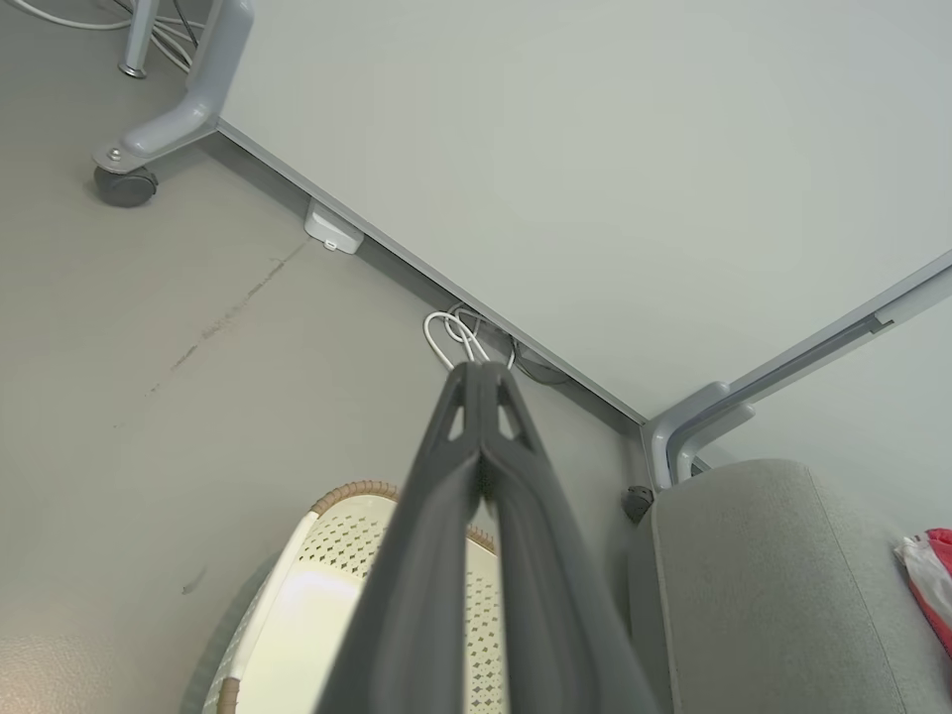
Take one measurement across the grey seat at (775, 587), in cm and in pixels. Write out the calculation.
Real span ≈ 32.2 cm
Edge pixels: (629, 587), (907, 587)
Apparent span = 907 - 629 = 278 px
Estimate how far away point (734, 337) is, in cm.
82.2
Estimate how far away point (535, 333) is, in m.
0.87
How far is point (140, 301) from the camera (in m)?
0.54
